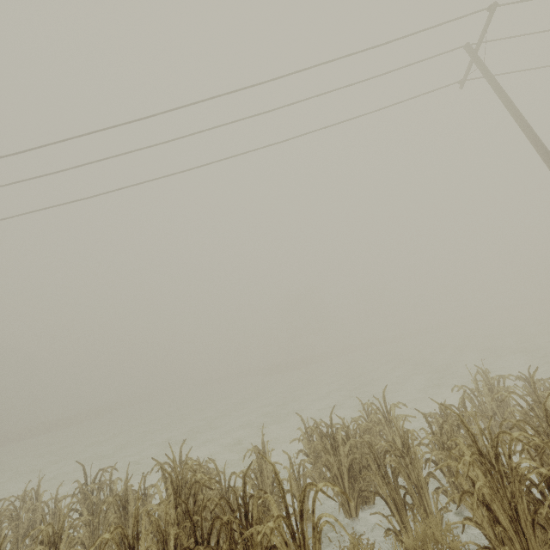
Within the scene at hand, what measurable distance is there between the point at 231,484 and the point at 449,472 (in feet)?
22.0

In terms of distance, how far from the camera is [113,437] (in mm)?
25547

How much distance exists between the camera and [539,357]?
15266mm

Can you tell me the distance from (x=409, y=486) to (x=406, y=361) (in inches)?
1100

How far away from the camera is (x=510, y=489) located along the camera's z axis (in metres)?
2.96

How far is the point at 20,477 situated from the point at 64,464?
100 inches

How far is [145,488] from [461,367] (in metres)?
19.8

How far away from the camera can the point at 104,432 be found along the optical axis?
99.6 ft

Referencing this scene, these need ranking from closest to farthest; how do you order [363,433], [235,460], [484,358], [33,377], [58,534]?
1. [58,534]
2. [363,433]
3. [235,460]
4. [484,358]
5. [33,377]

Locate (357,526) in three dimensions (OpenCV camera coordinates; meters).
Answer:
(1.56, 4.74, 5.18)

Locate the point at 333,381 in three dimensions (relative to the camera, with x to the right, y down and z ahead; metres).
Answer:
(5.82, 10.50, 27.20)

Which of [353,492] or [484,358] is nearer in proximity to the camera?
[353,492]

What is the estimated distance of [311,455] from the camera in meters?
6.63

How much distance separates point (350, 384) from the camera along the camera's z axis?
23.0 metres

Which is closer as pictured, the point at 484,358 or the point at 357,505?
the point at 357,505

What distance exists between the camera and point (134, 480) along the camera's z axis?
11.6 meters

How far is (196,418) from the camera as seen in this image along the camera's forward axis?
25.5 metres

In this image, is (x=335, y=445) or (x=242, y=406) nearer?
(x=335, y=445)

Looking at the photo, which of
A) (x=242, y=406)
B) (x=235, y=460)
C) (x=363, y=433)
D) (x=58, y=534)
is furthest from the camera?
(x=242, y=406)
